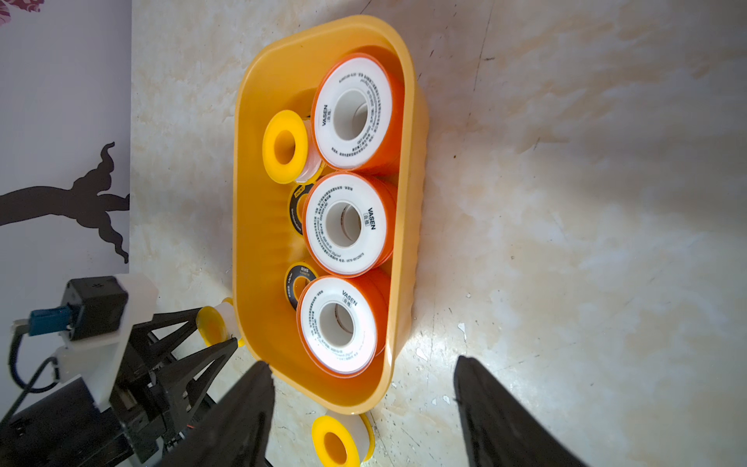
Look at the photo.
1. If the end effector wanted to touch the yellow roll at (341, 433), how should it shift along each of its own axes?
It's 2.3 cm left, 17.8 cm down and 7.2 cm forward.
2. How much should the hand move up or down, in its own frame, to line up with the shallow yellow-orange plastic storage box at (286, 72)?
Nudge it 9.7 cm up.
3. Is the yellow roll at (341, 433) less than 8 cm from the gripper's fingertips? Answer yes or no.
No
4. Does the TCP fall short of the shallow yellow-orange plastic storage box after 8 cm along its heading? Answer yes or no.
Yes
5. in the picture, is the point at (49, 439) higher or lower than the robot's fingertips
In the picture, the point at (49, 439) appears lower than the robot's fingertips.
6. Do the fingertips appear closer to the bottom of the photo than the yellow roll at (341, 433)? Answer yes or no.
No.
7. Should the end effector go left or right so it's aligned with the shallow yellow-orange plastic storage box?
Left, no doubt.
